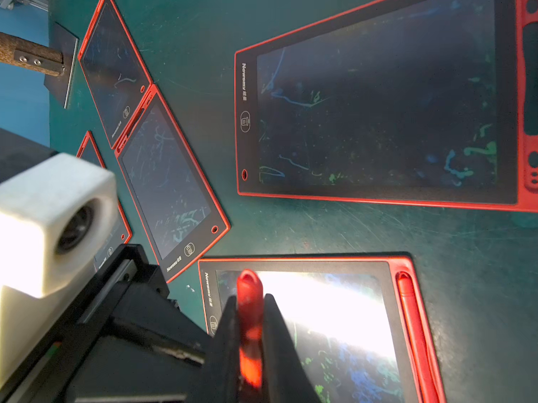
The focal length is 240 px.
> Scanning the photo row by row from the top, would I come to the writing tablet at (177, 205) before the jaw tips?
Yes.
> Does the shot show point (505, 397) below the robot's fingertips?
Yes.
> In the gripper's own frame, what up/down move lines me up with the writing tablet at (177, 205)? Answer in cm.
8.5 centimetres down.
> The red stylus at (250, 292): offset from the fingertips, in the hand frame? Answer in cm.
0.3 centimetres left, 1.7 centimetres up, 0.4 centimetres back.
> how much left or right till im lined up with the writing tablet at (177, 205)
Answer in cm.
9.6 centimetres left.
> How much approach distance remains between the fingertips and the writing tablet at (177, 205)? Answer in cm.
20.8 centimetres.
